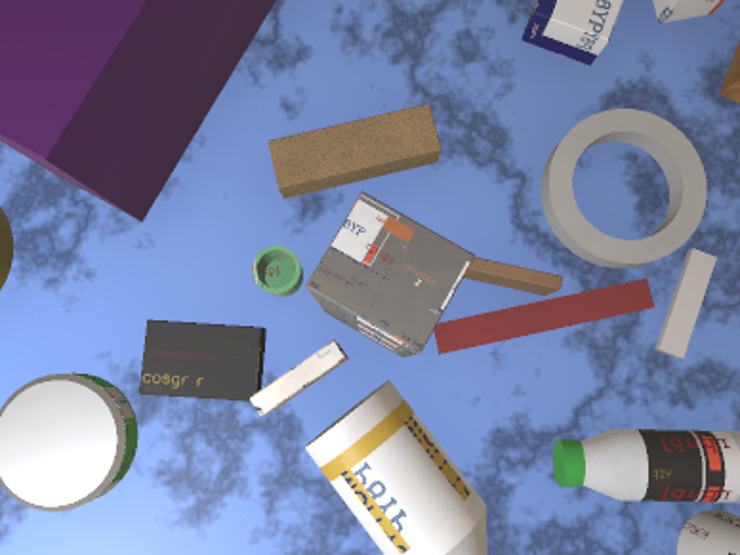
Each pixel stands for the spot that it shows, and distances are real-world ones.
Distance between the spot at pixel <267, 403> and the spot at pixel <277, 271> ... 11.5 cm
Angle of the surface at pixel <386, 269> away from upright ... 90 degrees
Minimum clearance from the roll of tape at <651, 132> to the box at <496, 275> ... 2.9 cm
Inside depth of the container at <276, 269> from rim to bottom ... 3.2 cm
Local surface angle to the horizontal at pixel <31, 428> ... 0 degrees
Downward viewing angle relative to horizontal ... 83 degrees
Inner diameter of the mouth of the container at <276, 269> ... 2.5 cm
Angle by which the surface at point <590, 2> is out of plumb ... 90 degrees
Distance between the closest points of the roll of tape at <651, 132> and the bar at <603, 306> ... 0.9 cm
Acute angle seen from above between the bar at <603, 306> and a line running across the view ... 12 degrees
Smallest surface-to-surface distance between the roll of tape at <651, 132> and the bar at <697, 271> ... 1.0 cm
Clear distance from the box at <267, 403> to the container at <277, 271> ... 4.5 cm
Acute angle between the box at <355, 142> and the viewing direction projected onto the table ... 74 degrees
